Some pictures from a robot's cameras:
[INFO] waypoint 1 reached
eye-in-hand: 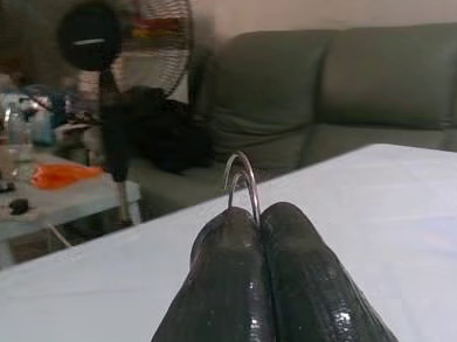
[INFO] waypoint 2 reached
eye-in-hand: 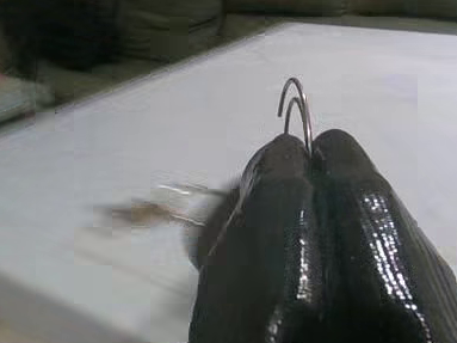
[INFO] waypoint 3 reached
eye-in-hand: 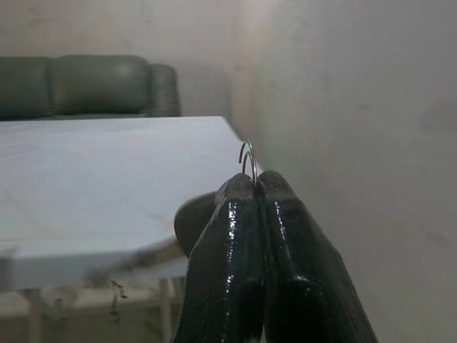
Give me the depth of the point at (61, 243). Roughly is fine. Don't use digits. Two hundred ninety-six millimetres.
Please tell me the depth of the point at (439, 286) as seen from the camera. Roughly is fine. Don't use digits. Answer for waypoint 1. Three hundred sixty-seven millimetres.
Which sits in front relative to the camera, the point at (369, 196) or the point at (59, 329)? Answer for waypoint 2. The point at (369, 196).
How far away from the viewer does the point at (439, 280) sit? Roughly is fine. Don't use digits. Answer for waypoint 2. Sixty-three millimetres.
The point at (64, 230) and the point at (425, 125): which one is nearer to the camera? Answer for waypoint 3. The point at (64, 230).
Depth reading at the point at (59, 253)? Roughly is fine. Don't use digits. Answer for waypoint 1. Four hundred thirty millimetres.
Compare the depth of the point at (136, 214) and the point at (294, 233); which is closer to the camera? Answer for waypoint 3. The point at (294, 233).
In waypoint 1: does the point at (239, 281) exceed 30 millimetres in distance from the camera Yep.
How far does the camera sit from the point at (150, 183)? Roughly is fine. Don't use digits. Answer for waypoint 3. Four hundred fifty-one millimetres.
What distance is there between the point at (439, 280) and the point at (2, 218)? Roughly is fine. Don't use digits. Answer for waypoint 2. Two hundred ninety-nine millimetres.
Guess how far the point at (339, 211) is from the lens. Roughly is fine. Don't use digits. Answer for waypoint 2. Sixty-nine millimetres.
